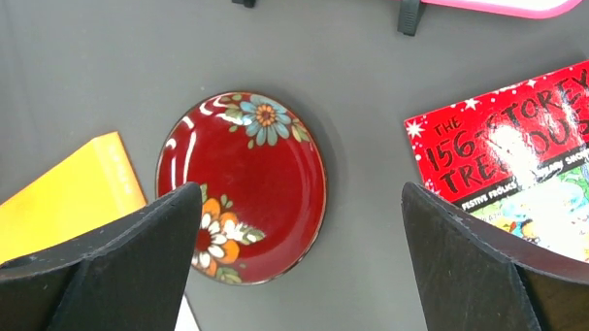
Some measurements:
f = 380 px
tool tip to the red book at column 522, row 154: 0.172 metres.
